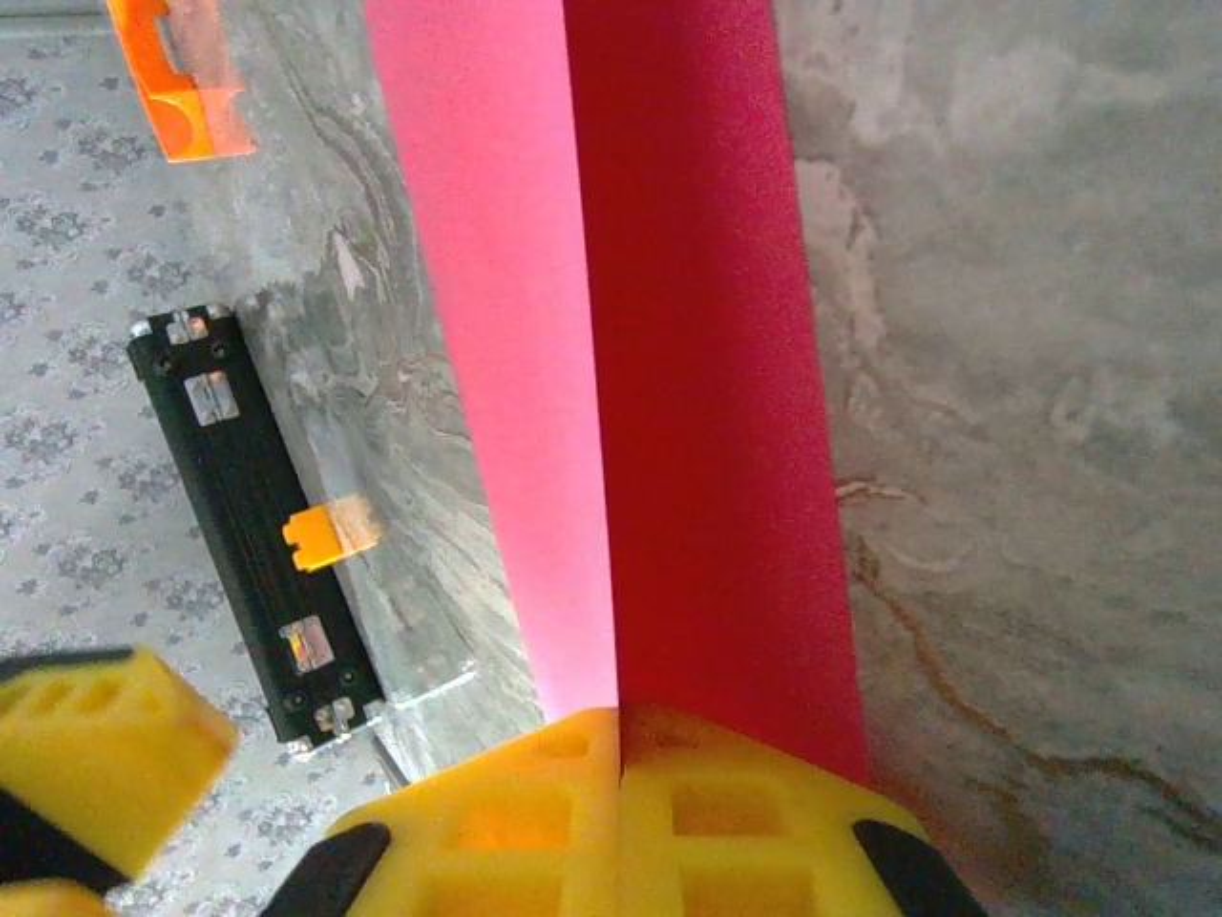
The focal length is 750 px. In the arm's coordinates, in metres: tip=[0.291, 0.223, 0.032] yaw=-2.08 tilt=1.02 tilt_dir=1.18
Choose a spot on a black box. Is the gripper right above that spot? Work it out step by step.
Black box: at (251, 518)
Spot straight below the gripper: (731, 683)
Offset right in the image ≈ -0.401 m
Offset up in the image ≈ -0.193 m (as if seen from straight overhead; perspective puts the point's pixel above the landing spot)
Image right, in the arm's axes = (cos(yaw), sin(yaw)) = (cos(-2.08), sin(-2.08)) = (-0.487, -0.873)
Image up, in the arm's axes = (-sin(yaw), cos(yaw)) = (0.873, -0.487)
Move = offset right * image right + offset up * image up = -0.401 * (-0.487, -0.873) + (-0.193) * (0.873, -0.487) = (0.027, 0.444) m
Target = tip + move = (0.291, 0.223) + (0.027, 0.444) = (0.318, 0.667) m
Length of the move = sqrt(0.027^2 + 0.444^2) = 0.445 m
Lined up (within 0.02 m)? 0.445 >= 0.02, so no
